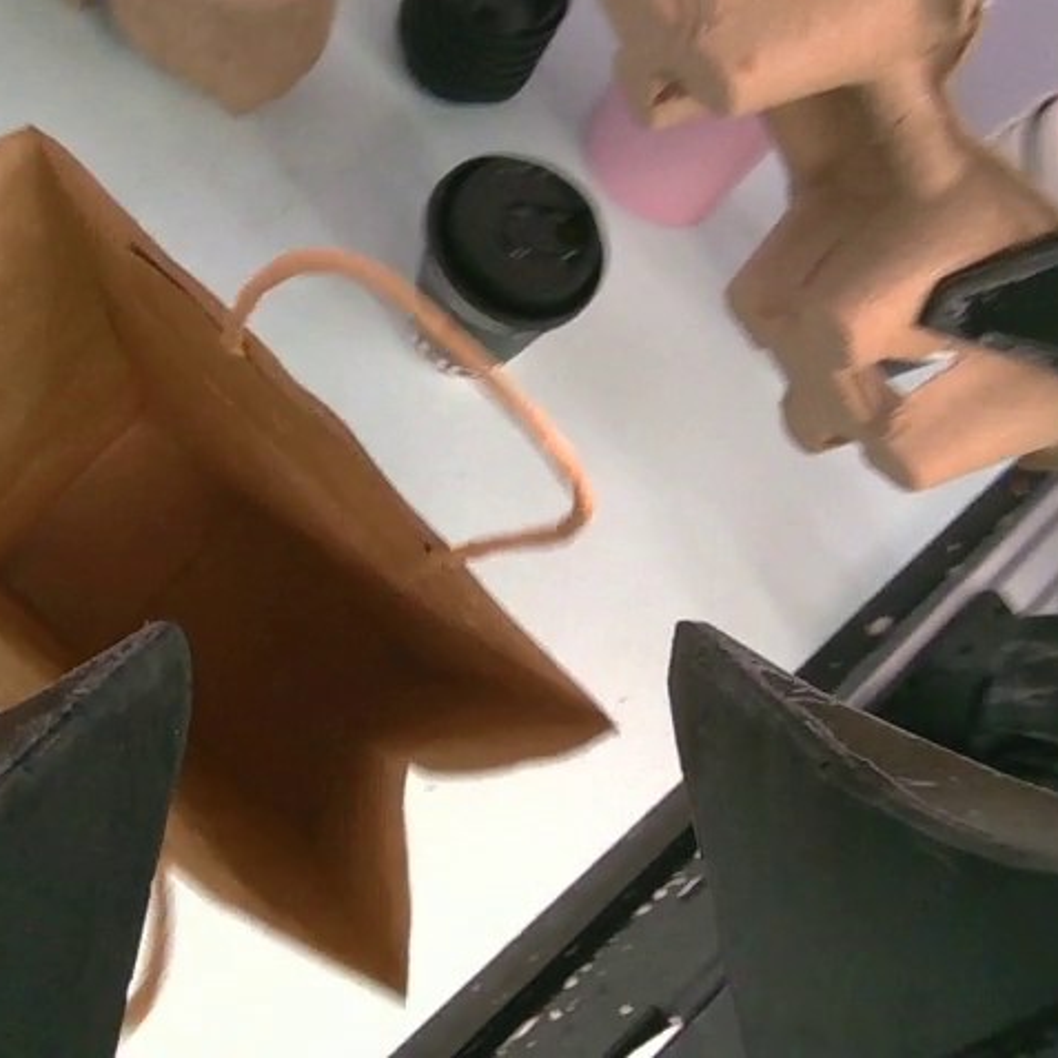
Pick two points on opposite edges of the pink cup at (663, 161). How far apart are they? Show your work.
Actual span: about 9.8 cm
Edges: (585, 143), (741, 179)
Apparent span = sqrt((741 - 585)^2 + (179 - 143)^2) = 160 px
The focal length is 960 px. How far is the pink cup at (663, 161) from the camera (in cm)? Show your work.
Depth = focal length * actual span / apparent span = 960 * 9.8 / 160 = 58.8 cm
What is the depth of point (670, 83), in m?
0.221
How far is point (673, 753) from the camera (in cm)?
53.4
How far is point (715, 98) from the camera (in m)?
0.206
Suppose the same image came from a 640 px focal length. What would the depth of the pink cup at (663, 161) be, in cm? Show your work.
Depth = focal length * actual span / apparent span = 640 * 9.8 / 160 = 39.2 cm
